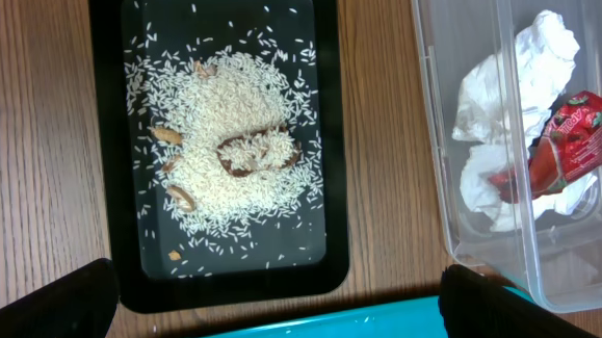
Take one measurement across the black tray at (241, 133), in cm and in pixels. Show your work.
Actual size ≈ 20.9 cm
Edges: (101, 143), (341, 127)
Apparent size = √((341 − 101)² + (143 − 127)²) = 241 px
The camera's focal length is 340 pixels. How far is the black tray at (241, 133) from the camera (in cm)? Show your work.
Distance from the camera = focal length × actual size ÷ apparent size = 340 × 20.9 ÷ 241 = 29.5 cm
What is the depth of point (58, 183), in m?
0.284
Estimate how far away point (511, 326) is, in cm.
6.8
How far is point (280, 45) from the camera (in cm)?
30.0
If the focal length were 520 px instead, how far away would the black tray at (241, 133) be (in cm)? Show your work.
Distance from the camera = focal length × actual size ÷ apparent size = 520 × 20.9 ÷ 241 = 45.1 cm
